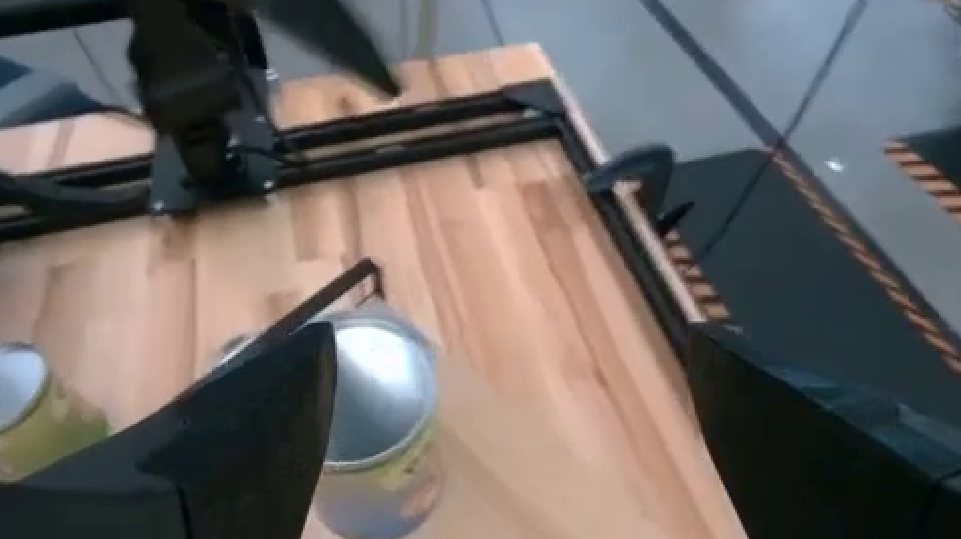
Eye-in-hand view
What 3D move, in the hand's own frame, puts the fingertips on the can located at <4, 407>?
Left: 0.303 m, down: 0.190 m, forward: 0.246 m

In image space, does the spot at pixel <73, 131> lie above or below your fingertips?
Above

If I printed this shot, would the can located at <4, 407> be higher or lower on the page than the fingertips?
Lower

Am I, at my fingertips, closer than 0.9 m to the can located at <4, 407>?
Yes

